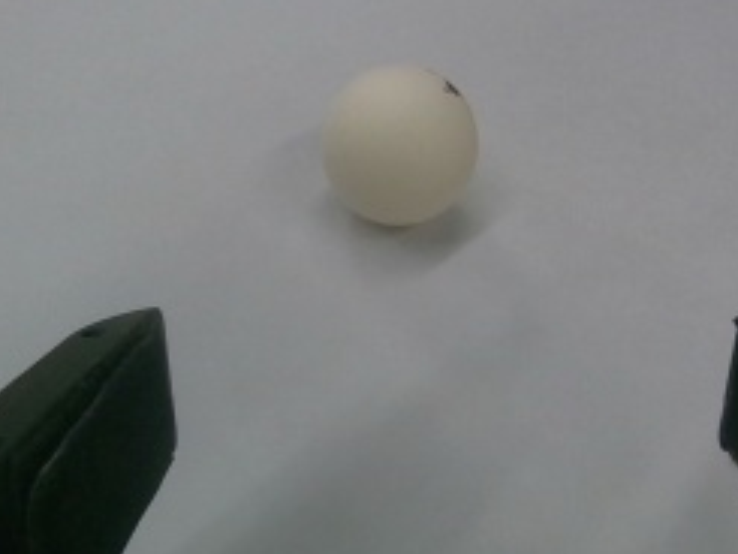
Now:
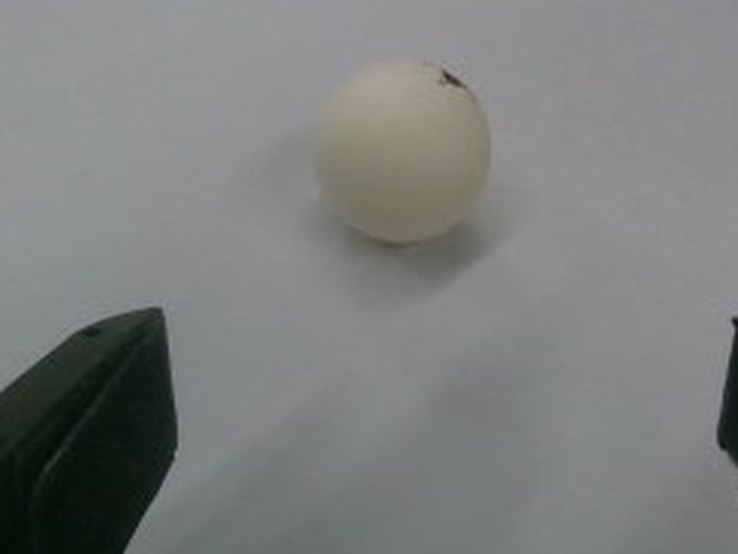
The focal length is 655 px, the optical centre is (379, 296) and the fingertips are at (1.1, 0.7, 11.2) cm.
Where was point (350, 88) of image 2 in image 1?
[355, 92]
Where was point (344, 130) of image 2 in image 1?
[348, 129]
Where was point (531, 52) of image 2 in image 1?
[519, 53]
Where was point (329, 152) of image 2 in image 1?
[337, 150]
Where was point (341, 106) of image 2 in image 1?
[347, 110]
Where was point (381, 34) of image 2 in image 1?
[379, 43]
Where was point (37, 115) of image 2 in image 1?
[53, 125]
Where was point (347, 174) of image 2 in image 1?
[351, 168]
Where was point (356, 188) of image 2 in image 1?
[359, 180]
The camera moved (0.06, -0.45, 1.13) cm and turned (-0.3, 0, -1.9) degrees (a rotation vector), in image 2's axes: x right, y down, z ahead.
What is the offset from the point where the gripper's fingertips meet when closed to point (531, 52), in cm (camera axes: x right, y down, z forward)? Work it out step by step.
In image 1: (519, 53)
Lens distortion: small
With the camera's turn undone = (519, 53) rotated by (0.3, 0, 1.9) degrees = (527, 54)
Parallax in x = 527 − 531 = -4 px, too small to triangulate
Depth by eye ≈ 20.8 cm
Right of the camera = (x − centre x) × depth ÷ focal length = (531 − 379) × 20.8 ÷ 655 = 4.8 cm
Down from the camera = (y − centre y) × depth ÷ focal length = (52 − 296) × 20.8 ÷ 655 = -7.7 cm
From the fingertips = (right, down, depth) − fingertips = (4.8, -7.7, 20.8) − (1.1, 0.7, 11.2) = (3.7, -8.4, 9.6) cm
Between the fingers? no
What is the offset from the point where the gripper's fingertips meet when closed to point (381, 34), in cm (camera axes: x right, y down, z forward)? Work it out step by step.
In image 1: (379, 43)
Lens distortion: small
With the camera's turn undone = (379, 43) rotated by (0.3, 0, 1.9) degrees = (387, 39)
Parallax in x = 387 − 381 = 6 px, too small to triangulate
Depth by eye ≈ 20.5 cm
Right of the camera = (x − centre x) × depth ÷ focal length = (381 − 379) × 20.5 ÷ 655 = 0.1 cm
Down from the camera = (y − centre y) × depth ÷ focal length = (34 − 296) × 20.5 ÷ 655 = -8.2 cm
From the fingertips = (right, down, depth) − fingertips = (0.1, -8.2, 20.5) − (1.1, 0.7, 11.2) = (-1.0, -8.9, 9.3) cm
Between the fingers? no
